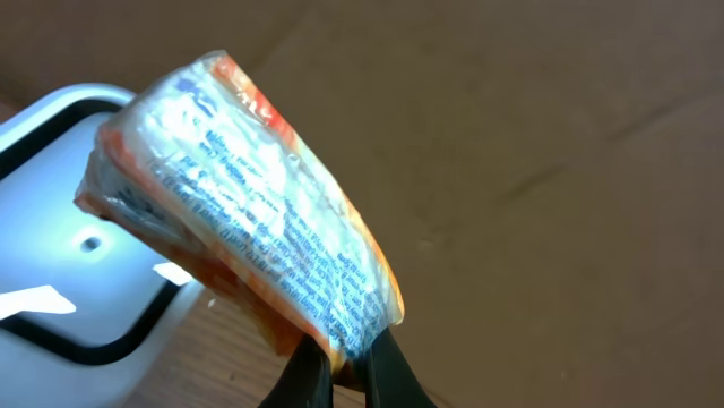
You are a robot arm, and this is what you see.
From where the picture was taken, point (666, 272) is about 22 cm away.
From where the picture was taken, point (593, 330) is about 26 cm away.
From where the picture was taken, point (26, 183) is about 12 cm away.
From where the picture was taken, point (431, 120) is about 18 cm away.
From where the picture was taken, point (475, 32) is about 16 cm away.
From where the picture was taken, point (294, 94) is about 19 cm away.
